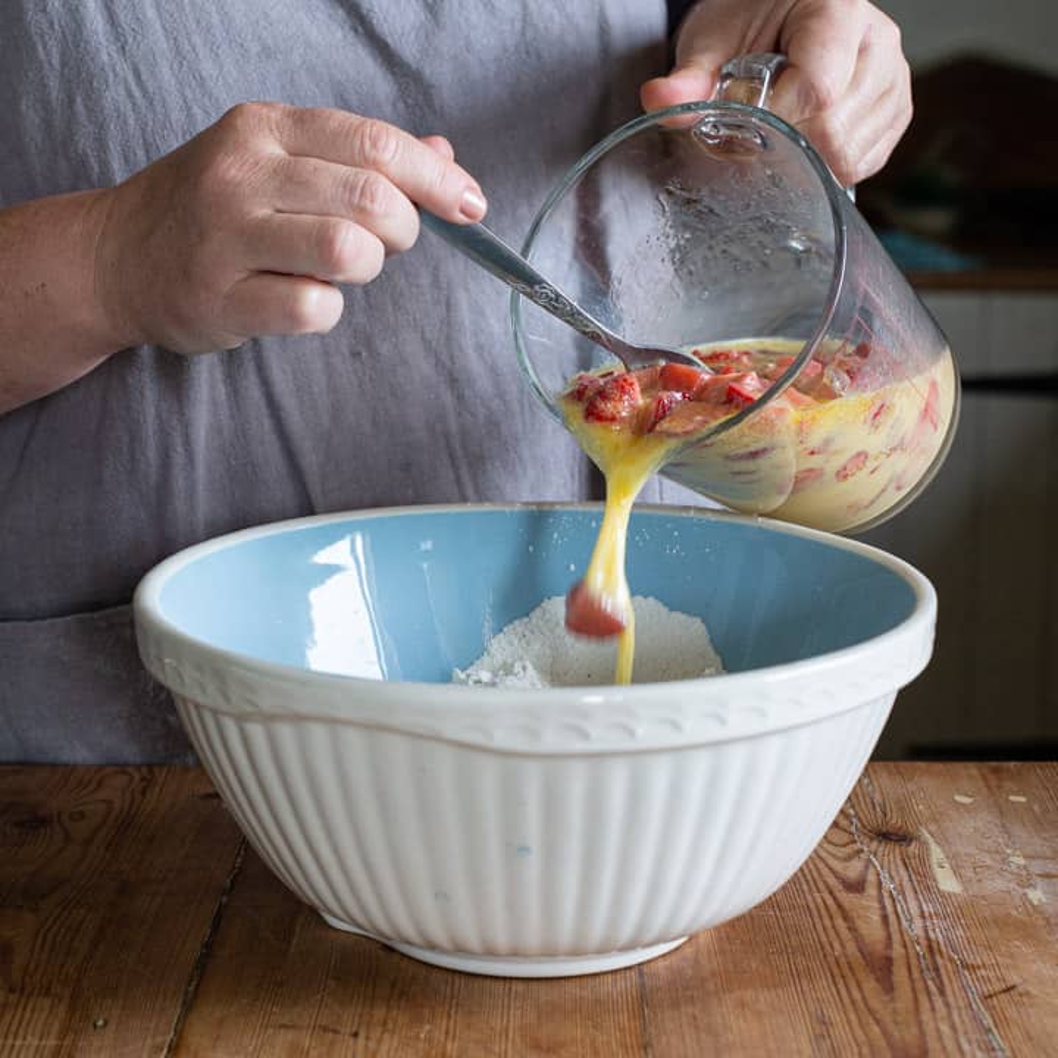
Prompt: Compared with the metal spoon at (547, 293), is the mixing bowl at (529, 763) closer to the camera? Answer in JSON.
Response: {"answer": true}

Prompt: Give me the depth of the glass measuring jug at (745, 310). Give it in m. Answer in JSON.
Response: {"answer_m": 0.942}

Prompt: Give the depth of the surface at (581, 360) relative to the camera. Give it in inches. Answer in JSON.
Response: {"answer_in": 37.0}

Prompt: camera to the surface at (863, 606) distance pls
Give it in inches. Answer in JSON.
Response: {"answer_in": 33.7}

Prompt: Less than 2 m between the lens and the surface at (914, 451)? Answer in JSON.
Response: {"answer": true}

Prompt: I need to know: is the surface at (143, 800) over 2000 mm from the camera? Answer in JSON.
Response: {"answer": false}

